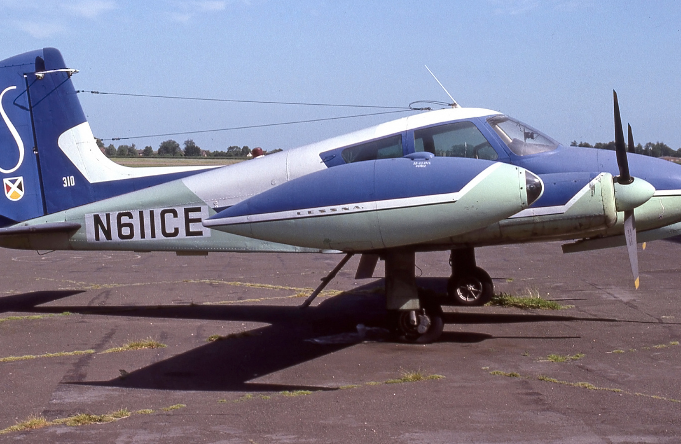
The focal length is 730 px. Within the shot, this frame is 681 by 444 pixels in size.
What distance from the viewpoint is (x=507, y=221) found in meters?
9.08

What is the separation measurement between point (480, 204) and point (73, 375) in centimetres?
467

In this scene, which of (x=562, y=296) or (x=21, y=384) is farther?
(x=562, y=296)

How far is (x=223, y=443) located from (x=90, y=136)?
7250mm

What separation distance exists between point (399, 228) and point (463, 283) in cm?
442

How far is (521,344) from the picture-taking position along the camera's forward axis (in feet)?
29.6

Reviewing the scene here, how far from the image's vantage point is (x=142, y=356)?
8.68 m

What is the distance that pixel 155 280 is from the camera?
14.5 metres

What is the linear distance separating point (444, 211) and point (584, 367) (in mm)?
2365

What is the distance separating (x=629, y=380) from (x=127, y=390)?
4988 mm

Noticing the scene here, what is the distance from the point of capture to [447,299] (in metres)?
11.9

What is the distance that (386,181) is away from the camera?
295 inches

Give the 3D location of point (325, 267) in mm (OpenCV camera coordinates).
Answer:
(-333, 1019, 16247)

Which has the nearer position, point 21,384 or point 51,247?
point 21,384

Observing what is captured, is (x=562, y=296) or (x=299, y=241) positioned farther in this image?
(x=562, y=296)

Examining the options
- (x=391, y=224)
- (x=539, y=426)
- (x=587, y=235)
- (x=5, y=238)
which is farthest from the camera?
(x=5, y=238)

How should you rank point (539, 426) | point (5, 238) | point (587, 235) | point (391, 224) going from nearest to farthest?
1. point (539, 426)
2. point (391, 224)
3. point (587, 235)
4. point (5, 238)

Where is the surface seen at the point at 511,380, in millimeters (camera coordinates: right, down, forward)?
(1730, 1615, 7419)

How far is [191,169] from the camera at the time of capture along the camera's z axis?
11085mm

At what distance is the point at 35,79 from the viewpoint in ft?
37.7

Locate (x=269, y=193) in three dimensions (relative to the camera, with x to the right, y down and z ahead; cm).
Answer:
(-76, -31, 789)

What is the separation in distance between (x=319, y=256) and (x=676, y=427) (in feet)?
43.0

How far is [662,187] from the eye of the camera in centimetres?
941
